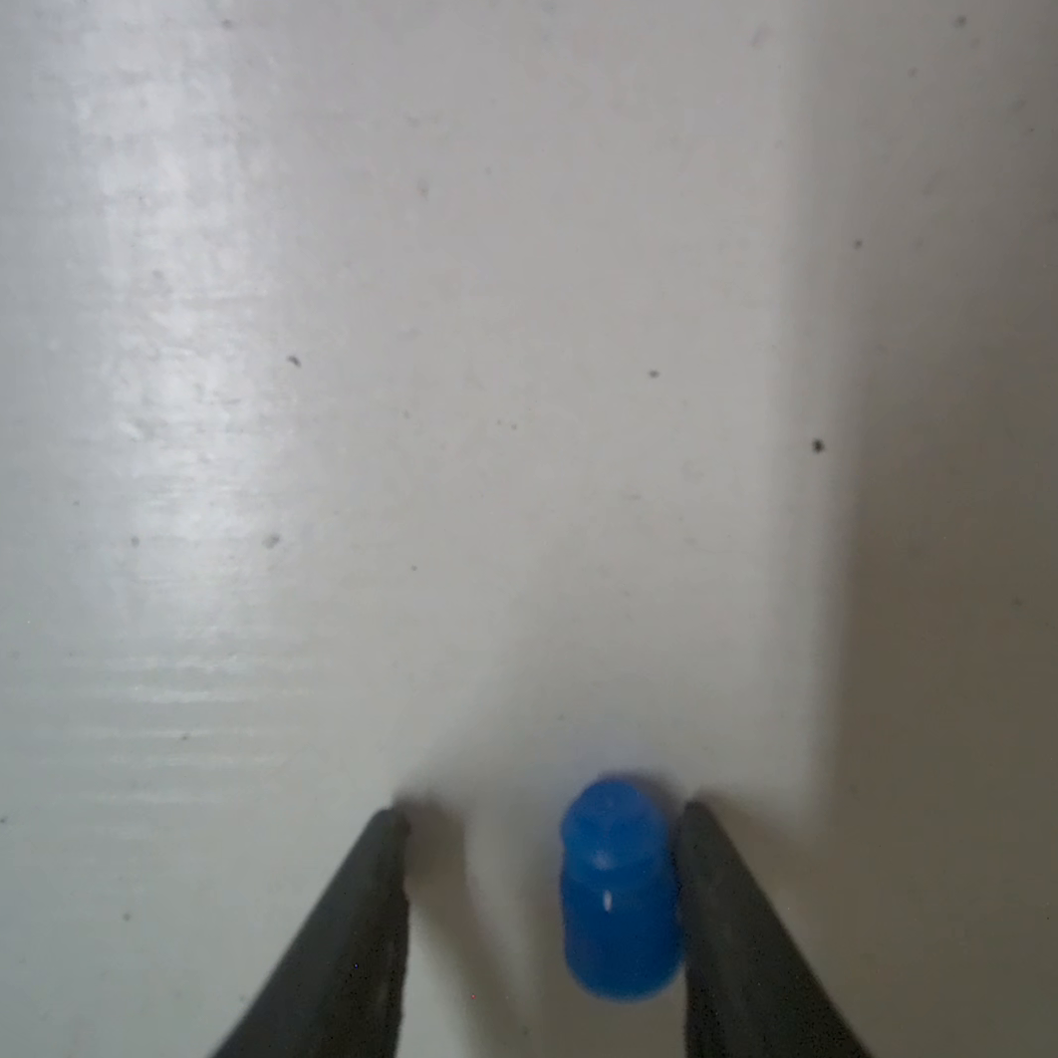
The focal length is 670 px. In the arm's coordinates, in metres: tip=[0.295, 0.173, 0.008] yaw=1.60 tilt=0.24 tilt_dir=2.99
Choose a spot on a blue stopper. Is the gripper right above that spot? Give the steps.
Blue stopper: pixel (619, 867)
Spot straight below the gripper: (527, 818)
Gap right in the image ≈ 0.011 m
Gap up in the image ≈ 0.004 m
Image right, in the arm's axes = (cos(yaw), sin(yaw)) = (cos(1.60), sin(1.60)) = (-0.029, 1.000)
Image up, in the arm's axes = (-sin(yaw), cos(yaw)) = (-1.000, -0.029)
Move = gap right * image right + gap up * image up = 0.011 * (-0.029, 1.000) + 0.004 * (-1.000, -0.029) = (-0.004, 0.011) m
Target = tip + move = (0.295, 0.173) + (-0.004, 0.011) = (0.291, 0.184) m
Length of the move = sqrt((-0.004)^2 + 0.011^2) = 0.012 m
Lined up (within 0.02 m)? 0.012 < 0.02, so yes
